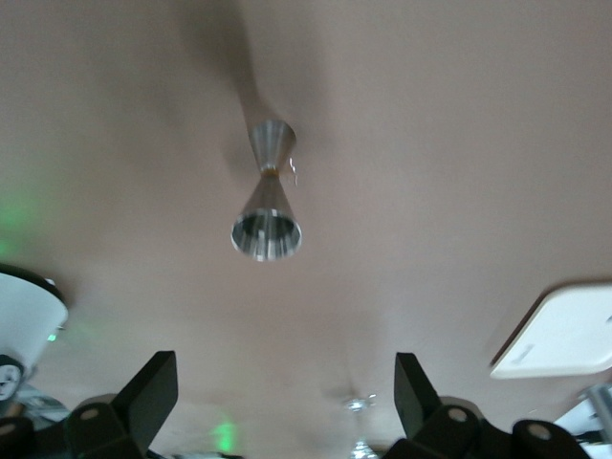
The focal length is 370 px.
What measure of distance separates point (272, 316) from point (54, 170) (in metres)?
0.328

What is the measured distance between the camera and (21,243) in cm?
41.4

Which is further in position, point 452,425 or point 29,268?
point 29,268

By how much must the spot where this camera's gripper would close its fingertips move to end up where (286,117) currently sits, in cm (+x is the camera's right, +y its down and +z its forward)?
(-0.8, -15.8, 14.2)

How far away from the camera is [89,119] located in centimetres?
30.2

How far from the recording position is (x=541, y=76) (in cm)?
28.3

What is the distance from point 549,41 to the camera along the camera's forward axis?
264 millimetres

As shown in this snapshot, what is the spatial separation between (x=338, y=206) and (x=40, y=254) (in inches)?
13.85

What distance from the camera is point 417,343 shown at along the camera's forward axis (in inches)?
24.57

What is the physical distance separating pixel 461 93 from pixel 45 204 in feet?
1.325

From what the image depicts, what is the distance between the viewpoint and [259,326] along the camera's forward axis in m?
0.567

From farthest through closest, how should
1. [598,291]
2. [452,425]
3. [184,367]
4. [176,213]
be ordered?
[184,367] > [598,291] > [176,213] > [452,425]

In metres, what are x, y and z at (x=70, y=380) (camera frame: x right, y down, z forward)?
(-0.463, 0.284, 0.712)

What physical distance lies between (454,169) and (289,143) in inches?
6.28

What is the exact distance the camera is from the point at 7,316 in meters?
0.431

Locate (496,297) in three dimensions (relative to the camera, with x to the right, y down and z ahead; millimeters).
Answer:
(265, 91, 521)

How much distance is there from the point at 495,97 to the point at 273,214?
8.19 inches

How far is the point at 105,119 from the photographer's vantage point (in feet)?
0.994

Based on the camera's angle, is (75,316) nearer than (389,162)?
No

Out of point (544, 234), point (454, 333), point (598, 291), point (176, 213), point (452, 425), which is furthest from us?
point (454, 333)

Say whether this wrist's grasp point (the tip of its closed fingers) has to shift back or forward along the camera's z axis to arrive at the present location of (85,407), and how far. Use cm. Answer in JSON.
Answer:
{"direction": "back", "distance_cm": 5.9}

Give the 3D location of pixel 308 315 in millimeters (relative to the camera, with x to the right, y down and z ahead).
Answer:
(-1, 120, 545)

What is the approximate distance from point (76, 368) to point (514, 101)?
0.783 metres

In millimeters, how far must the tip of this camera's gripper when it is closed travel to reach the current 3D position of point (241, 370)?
574

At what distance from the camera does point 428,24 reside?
0.834 feet

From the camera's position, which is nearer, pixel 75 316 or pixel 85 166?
pixel 85 166

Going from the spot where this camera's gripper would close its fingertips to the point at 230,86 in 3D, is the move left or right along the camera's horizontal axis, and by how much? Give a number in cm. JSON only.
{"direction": "left", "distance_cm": 5.0}
